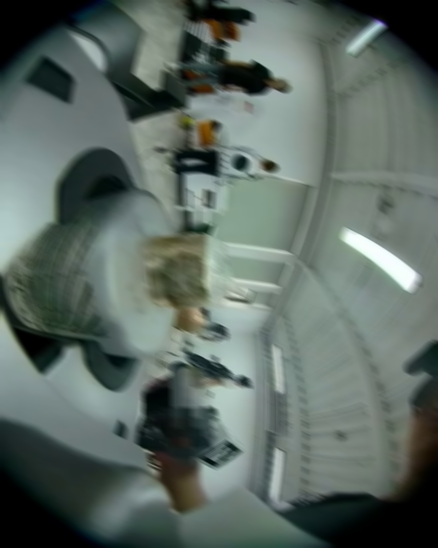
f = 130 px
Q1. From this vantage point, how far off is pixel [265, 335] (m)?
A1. Roughly 4.22 metres.

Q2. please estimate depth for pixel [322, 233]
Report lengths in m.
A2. Estimated at 2.19 metres.

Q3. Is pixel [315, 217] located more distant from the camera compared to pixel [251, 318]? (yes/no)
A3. no

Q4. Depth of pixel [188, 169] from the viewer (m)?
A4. Depth: 1.52 metres.

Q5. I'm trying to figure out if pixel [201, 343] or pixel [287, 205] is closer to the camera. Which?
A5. Pretty sure it's pixel [287, 205].

